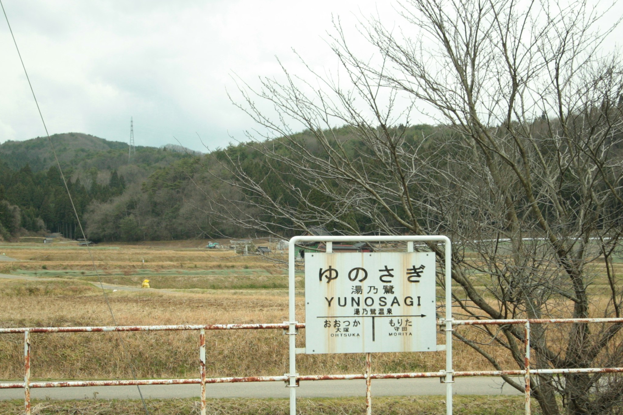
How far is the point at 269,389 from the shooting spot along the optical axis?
14553 mm

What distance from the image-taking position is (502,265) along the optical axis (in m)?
9.43

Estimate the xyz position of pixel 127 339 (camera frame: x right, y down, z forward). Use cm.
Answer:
(-468, 336, 1880)

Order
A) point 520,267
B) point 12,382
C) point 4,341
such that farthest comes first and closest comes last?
point 4,341, point 12,382, point 520,267

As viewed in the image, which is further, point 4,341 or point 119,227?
point 119,227

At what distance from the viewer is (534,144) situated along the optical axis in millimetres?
9747

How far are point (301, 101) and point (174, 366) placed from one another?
28.7 ft

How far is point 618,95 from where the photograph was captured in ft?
31.3

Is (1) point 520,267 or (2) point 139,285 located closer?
(1) point 520,267

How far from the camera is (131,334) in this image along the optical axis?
1977 centimetres

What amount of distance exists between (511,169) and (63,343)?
1211 centimetres

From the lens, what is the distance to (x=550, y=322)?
277 inches

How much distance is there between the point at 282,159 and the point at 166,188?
42.3 feet

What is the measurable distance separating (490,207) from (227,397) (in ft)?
20.8

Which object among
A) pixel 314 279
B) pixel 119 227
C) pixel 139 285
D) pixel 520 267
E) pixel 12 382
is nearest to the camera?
pixel 314 279

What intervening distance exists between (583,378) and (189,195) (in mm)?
6903

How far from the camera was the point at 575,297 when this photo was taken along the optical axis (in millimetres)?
9534

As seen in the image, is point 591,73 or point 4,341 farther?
point 4,341

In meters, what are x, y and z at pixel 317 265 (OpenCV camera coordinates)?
(0.05, 0.52, 6.70)

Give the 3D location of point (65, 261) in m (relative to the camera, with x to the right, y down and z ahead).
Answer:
(-21.25, 4.76, 64.67)

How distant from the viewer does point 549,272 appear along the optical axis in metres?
9.46

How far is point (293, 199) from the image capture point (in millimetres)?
10057

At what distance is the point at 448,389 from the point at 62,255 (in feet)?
230
